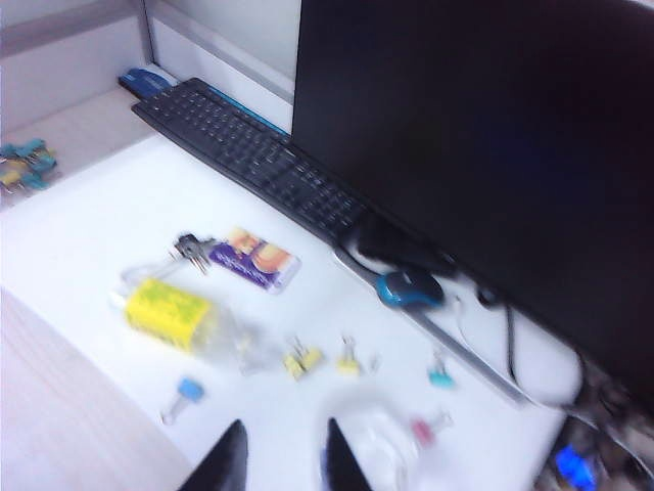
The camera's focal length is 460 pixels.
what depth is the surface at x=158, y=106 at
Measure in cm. 79.3
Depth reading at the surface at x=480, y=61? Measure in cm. 40.9
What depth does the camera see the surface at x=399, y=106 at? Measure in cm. 49.4
